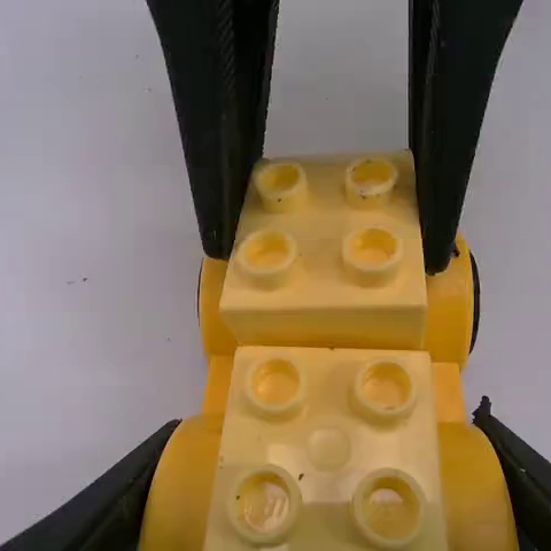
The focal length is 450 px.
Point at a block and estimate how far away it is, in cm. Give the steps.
Location: (330, 454)
Edges: (220, 448), (439, 448)
Size in pixels = 439 − 220 = 219 px
Real size ≈ 3.2 cm
Distance = focal length × real size ÷ size in pixels = 450 × 3.2 ÷ 219 = 6.6 cm
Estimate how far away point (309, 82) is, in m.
0.18
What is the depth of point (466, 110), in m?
0.07
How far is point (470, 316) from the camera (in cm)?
8.9
